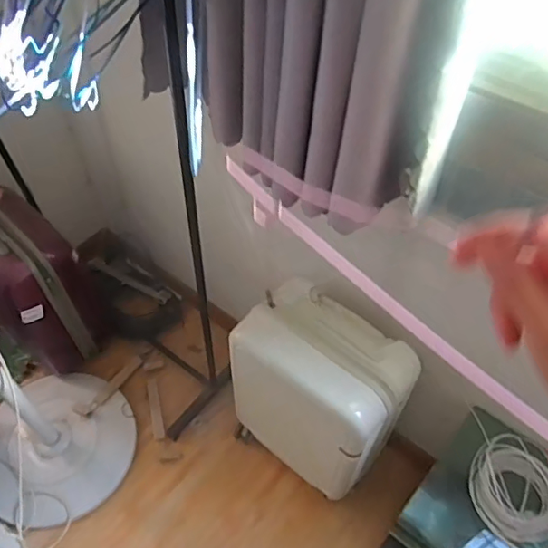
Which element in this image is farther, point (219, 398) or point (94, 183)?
point (94, 183)

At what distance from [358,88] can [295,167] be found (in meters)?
0.163

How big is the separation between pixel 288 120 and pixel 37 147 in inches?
41.64

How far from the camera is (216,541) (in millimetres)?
1243

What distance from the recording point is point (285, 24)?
0.641 metres

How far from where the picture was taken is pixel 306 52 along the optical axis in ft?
2.133

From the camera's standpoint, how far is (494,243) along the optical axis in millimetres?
280

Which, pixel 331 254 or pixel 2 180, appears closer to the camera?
pixel 331 254

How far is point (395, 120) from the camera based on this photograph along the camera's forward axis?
25.47 inches

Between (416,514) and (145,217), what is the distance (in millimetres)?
1062

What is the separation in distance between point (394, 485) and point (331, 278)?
0.620m

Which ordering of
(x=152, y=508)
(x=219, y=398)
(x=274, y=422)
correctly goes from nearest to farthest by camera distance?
(x=274, y=422) < (x=152, y=508) < (x=219, y=398)

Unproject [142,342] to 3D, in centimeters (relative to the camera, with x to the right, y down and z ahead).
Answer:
(-39.0, 20.5, 154.7)

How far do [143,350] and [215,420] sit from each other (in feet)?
0.995

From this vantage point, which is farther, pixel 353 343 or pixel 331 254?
pixel 353 343

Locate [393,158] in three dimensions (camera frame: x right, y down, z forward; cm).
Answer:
(15.4, -14.9, 70.1)

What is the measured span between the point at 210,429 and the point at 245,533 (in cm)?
28.8

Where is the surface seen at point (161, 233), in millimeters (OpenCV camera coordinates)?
(-333, -120, 1562)

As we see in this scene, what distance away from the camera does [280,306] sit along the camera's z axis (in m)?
1.066

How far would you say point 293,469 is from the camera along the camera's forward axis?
51.55 inches

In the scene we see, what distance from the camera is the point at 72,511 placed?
1263 millimetres

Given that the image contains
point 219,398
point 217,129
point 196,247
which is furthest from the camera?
point 219,398

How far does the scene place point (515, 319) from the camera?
0.277 metres
